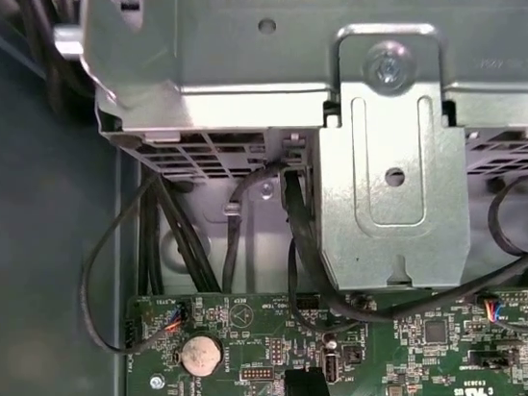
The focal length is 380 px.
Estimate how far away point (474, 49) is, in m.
0.126
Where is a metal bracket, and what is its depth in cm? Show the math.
Position in the image: (393, 222)
Edges: (386, 25), (394, 281)
Span in pixels = sqrt((394 - 386)^2 + (281 - 25)^2) = 256 px
Real span ≈ 8.5 cm
Distance = focal length * real span / span in pixels = 380 * 8.5 / 256 = 12.6 cm
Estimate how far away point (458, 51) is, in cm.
12.7
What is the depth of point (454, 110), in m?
0.128
